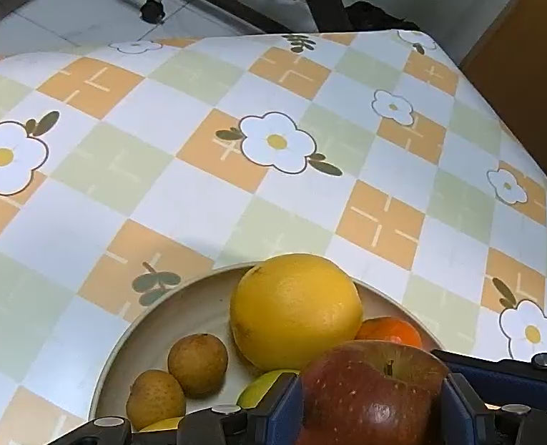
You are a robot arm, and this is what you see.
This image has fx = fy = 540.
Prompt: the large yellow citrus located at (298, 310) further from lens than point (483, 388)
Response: yes

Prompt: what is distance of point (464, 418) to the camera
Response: 0.108 meters

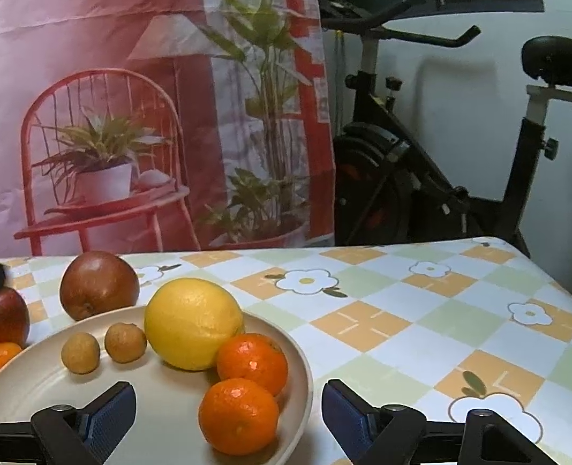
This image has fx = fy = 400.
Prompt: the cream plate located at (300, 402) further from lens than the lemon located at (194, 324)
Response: no

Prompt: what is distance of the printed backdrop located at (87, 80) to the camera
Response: 0.810 meters

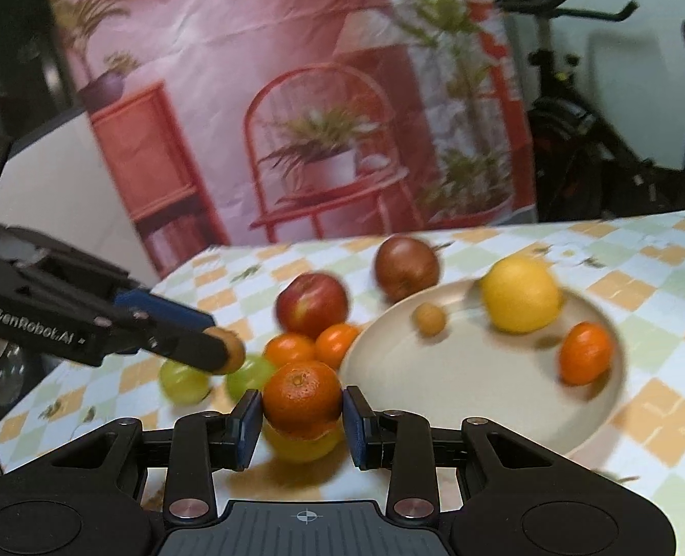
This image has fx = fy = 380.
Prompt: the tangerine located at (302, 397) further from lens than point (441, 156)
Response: no

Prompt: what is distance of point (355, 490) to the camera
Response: 0.195 meters

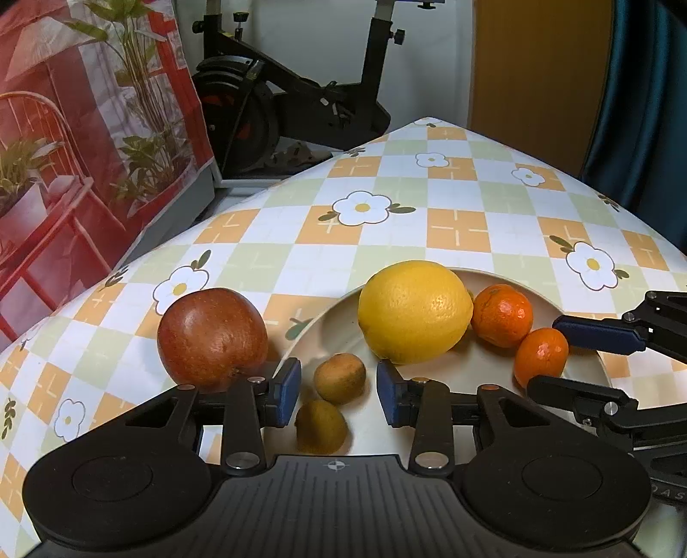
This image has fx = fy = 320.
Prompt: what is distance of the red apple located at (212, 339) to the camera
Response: 0.157 meters

